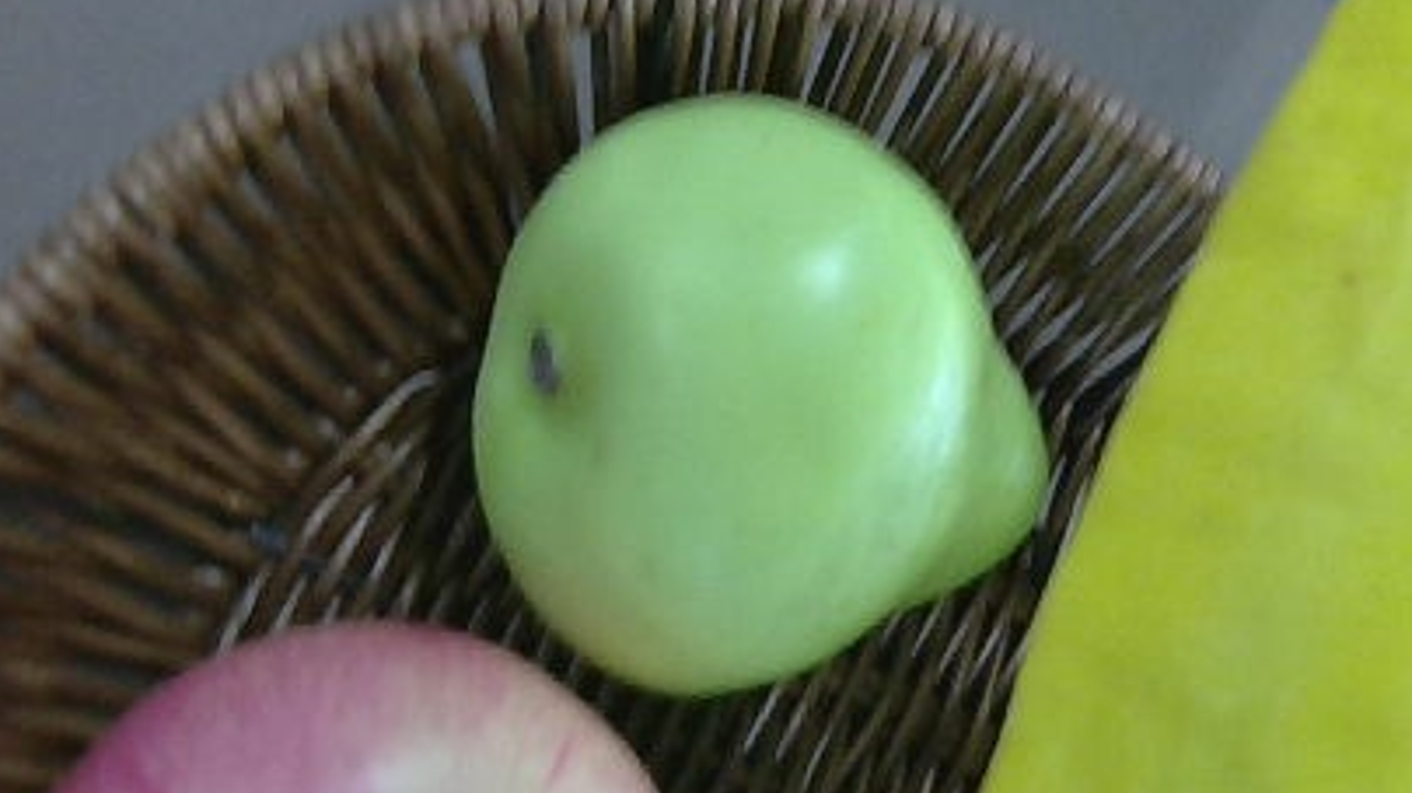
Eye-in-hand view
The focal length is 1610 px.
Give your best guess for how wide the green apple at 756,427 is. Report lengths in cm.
7.4
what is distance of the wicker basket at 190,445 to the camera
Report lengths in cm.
22.2
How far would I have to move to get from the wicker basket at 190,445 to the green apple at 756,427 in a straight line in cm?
8.2
